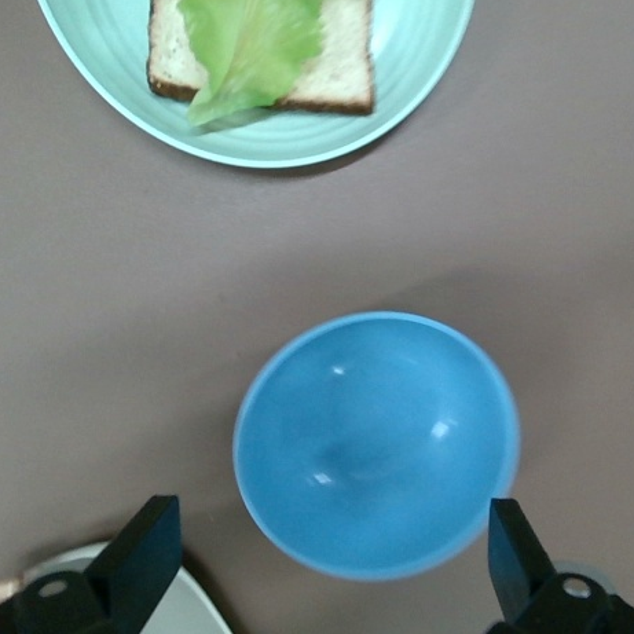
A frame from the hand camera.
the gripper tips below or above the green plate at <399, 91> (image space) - Below
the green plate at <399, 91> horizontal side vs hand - Right
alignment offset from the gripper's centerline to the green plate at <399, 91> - Right by 2 centimetres and up by 16 centimetres
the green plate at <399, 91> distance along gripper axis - 11 centimetres
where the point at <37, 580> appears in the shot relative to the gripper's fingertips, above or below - Below
